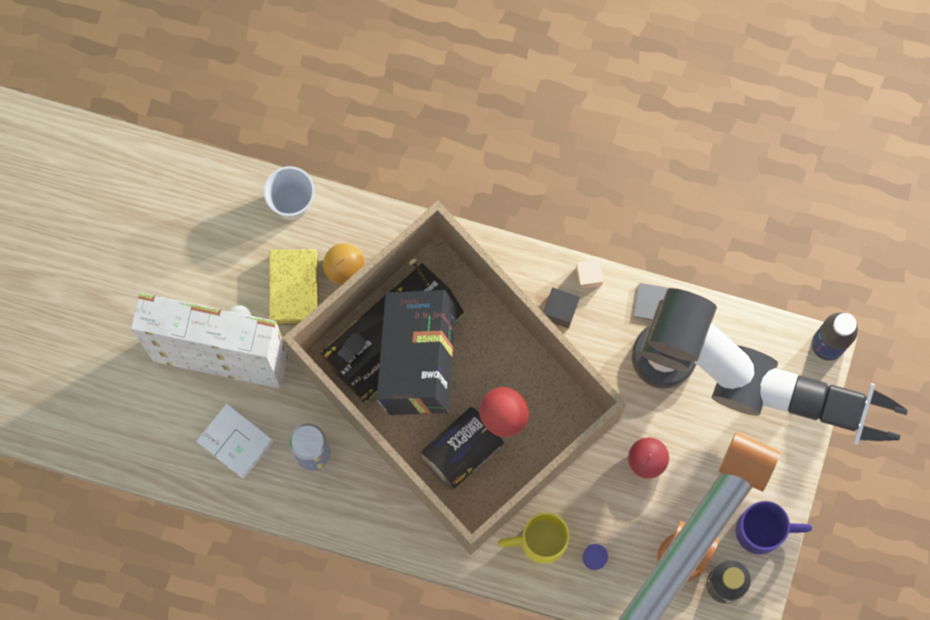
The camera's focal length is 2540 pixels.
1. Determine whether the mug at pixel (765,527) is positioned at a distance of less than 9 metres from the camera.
yes
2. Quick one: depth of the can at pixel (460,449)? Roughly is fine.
about 3.7 metres
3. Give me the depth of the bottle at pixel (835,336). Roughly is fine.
about 3.7 metres
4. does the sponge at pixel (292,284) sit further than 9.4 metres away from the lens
no
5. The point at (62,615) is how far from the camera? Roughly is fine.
about 4.6 metres
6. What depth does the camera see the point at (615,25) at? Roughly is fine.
about 4.8 metres
